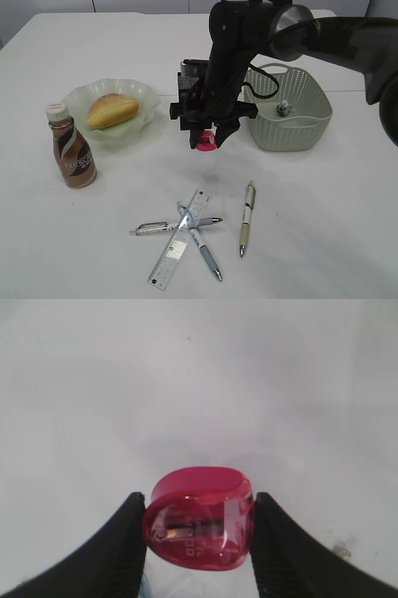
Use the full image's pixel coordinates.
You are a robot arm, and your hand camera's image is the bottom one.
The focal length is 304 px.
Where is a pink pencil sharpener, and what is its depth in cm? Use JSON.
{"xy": [200, 526], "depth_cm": 10.5}
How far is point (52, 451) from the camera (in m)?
0.201
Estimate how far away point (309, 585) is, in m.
0.063
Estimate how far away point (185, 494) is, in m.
0.102
